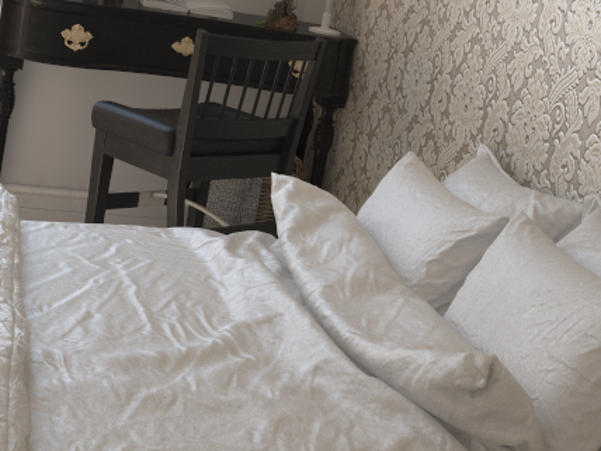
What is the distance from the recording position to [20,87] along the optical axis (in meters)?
4.11

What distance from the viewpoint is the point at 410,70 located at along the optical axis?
3.51m

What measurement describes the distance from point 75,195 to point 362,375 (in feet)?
8.24

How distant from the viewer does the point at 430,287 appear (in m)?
2.38

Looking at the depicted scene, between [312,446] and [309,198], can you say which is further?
[309,198]

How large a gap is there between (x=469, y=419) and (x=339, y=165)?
2.36 metres

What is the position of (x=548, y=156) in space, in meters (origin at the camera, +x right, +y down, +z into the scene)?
(0.54, -0.15, 2.67)

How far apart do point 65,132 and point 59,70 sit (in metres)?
0.21

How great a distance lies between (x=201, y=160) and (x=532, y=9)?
1013 millimetres

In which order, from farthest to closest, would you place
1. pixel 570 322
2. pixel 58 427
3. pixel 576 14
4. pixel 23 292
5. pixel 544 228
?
pixel 576 14 > pixel 544 228 > pixel 23 292 > pixel 570 322 > pixel 58 427

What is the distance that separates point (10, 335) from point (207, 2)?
2405mm

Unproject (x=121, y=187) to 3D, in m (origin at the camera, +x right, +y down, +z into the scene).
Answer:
(-0.60, -0.13, 4.29)

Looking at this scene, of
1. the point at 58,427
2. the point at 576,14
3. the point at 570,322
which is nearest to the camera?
the point at 58,427

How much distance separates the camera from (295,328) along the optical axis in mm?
2093

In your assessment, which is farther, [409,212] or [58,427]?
[409,212]

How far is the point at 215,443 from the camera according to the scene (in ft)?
5.63

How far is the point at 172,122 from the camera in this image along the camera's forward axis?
3.33 meters

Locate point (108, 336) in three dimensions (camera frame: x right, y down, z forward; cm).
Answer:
(-30, 17, 204)

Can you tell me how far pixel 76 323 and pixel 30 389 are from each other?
31cm

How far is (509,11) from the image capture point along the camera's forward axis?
9.55ft

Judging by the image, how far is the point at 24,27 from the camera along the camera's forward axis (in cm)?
368

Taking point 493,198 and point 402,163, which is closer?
point 493,198

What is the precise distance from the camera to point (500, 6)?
2960 mm
